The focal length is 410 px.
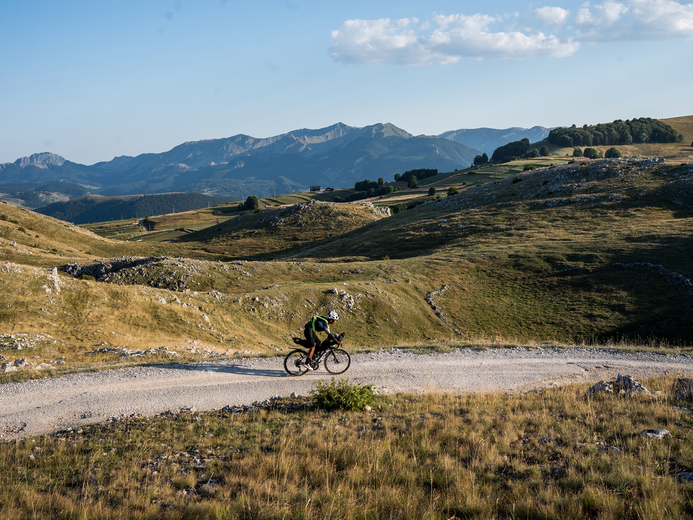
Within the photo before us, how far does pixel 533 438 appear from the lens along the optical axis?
1237cm

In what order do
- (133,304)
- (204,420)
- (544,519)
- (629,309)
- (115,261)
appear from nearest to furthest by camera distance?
1. (544,519)
2. (204,420)
3. (133,304)
4. (629,309)
5. (115,261)

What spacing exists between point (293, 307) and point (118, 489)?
114 feet

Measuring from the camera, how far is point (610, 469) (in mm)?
10100

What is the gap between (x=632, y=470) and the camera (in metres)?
9.94

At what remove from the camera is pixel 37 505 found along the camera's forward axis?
837 cm

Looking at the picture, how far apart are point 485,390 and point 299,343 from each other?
8545 millimetres

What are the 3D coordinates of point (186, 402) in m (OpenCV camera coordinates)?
(-6.27, 5.58, 15.83)

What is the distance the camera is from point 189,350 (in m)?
29.1

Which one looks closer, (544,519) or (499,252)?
(544,519)

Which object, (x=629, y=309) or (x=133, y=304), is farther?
(x=629, y=309)

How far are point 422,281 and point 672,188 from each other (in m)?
56.5

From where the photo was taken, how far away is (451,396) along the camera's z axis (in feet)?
55.1

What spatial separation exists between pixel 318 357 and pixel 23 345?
21.1 metres

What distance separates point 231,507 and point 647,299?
51817 mm

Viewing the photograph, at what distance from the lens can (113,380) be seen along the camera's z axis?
1802cm

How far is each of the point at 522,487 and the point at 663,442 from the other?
5.17m

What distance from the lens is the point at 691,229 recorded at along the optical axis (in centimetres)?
5952

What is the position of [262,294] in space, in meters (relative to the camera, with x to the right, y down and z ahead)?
(-9.12, 3.79, 44.12)

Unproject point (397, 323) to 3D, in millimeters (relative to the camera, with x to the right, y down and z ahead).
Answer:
(5545, 7054, 45548)

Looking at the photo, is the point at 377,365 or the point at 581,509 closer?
the point at 581,509

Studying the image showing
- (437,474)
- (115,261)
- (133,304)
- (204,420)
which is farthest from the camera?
(115,261)

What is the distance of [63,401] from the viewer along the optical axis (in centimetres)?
1550
